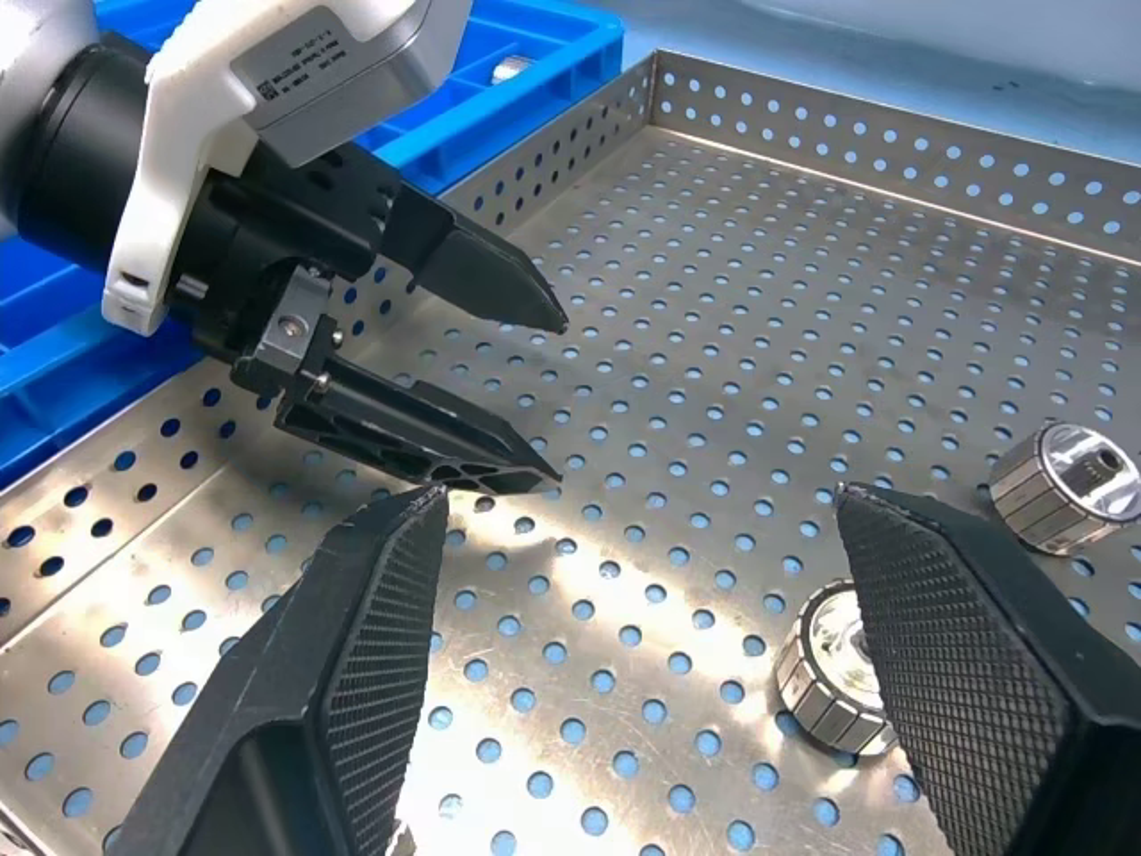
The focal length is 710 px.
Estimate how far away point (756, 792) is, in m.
0.171
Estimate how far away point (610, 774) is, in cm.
17.3
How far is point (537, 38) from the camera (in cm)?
38.8
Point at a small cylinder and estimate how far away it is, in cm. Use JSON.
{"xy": [1067, 487], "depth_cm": 20.6}
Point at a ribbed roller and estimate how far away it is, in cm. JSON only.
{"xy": [833, 671], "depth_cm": 16.8}
